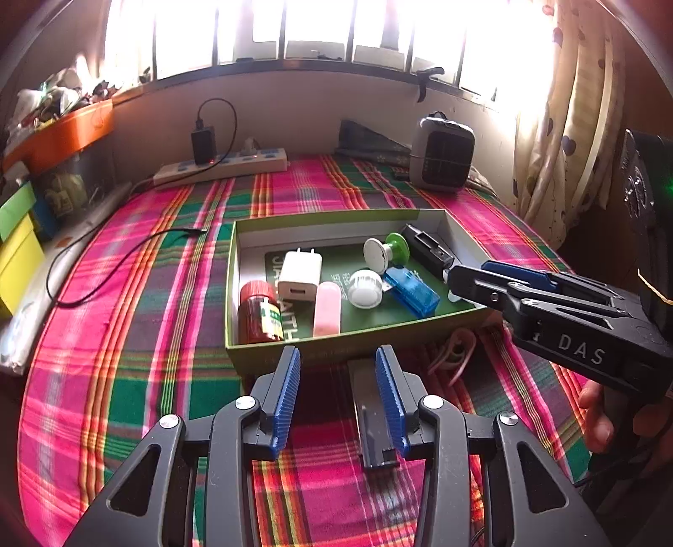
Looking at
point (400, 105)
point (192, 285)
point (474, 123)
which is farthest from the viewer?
point (474, 123)

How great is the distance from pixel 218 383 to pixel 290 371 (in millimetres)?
91

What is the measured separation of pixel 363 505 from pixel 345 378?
8.8 centimetres

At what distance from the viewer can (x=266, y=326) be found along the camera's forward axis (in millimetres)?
155

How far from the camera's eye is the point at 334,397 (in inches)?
6.27

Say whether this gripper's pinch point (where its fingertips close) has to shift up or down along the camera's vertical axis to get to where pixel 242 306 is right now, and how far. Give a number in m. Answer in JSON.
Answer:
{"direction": "up", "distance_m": 0.021}

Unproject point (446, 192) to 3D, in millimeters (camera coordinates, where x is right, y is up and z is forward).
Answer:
(204, 173, 429)

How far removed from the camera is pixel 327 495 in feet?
0.369

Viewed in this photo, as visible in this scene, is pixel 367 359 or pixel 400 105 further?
pixel 400 105

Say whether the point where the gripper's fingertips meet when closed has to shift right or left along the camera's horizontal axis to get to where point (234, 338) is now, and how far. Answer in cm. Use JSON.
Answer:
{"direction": "left", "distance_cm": 6.6}

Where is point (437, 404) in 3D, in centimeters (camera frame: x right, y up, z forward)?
(3.3, -3.9, 7.4)

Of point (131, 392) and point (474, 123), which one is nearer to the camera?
point (131, 392)

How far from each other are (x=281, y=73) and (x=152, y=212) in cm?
36.1

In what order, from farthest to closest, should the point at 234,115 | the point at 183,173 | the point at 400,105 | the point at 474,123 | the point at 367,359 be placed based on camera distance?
the point at 474,123 > the point at 400,105 > the point at 234,115 > the point at 183,173 > the point at 367,359

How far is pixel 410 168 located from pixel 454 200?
0.097 meters

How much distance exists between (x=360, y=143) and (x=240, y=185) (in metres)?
0.279

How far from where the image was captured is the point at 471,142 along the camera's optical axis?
356 millimetres

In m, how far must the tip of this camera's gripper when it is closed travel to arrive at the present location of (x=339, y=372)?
0.048

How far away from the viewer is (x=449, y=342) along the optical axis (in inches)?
7.07

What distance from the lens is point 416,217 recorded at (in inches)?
11.16

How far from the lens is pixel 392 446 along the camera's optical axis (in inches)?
5.05

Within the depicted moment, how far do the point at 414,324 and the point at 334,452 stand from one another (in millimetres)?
96

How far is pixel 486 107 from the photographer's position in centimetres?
47.8

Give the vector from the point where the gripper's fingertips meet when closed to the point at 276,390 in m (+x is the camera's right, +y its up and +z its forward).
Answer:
(-0.020, -0.002, -0.046)

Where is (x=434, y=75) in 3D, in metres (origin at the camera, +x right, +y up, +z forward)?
(0.237, 0.505, 0.438)

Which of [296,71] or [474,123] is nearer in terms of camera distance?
[296,71]

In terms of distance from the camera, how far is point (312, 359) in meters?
0.163
